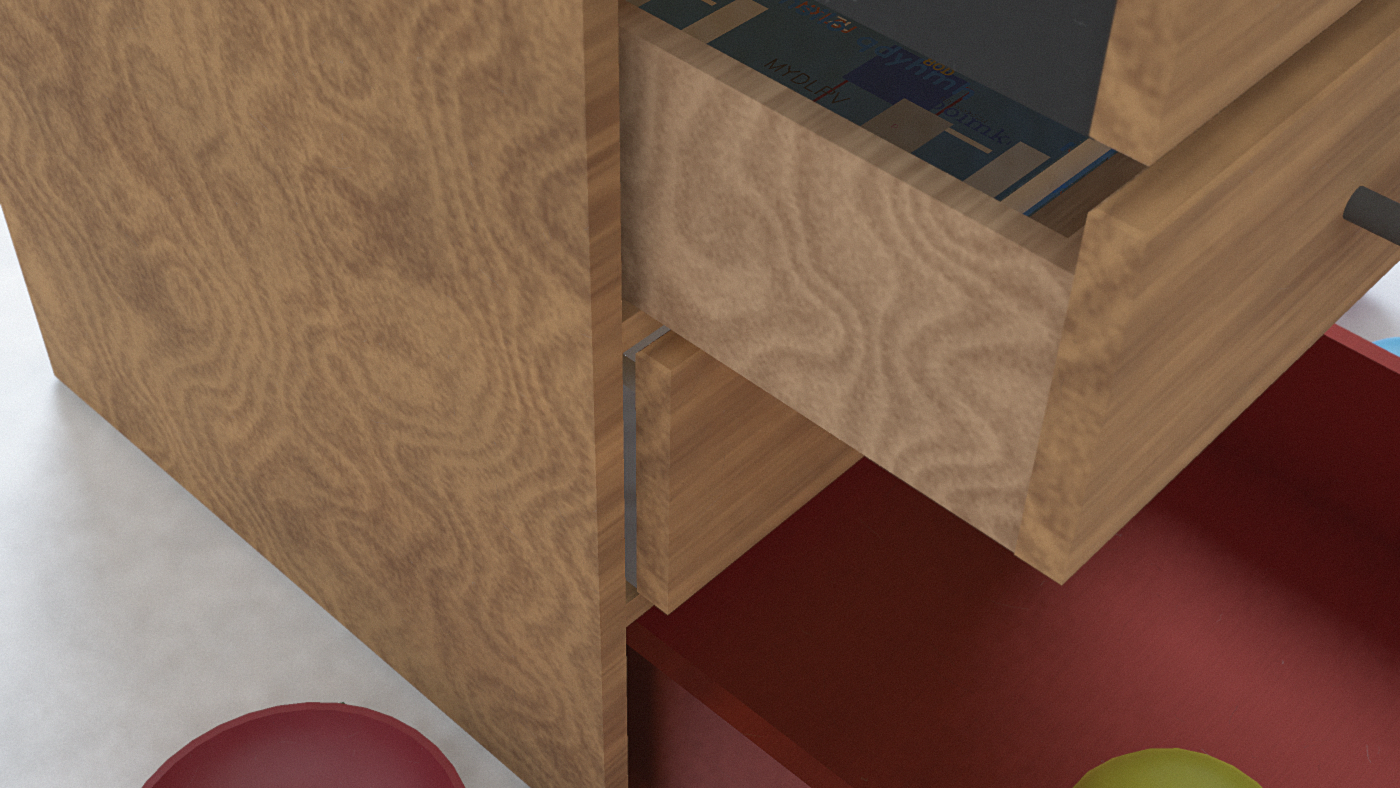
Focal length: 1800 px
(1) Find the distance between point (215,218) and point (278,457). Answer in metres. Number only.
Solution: 0.097
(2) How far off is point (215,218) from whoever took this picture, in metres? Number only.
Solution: 0.536
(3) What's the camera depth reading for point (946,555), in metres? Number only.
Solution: 0.651
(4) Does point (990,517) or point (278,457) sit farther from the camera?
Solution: point (278,457)
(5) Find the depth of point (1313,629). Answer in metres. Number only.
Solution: 0.630
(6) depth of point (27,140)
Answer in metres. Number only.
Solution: 0.613
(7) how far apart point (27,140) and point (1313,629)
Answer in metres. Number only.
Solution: 0.475
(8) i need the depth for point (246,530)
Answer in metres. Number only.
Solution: 0.659
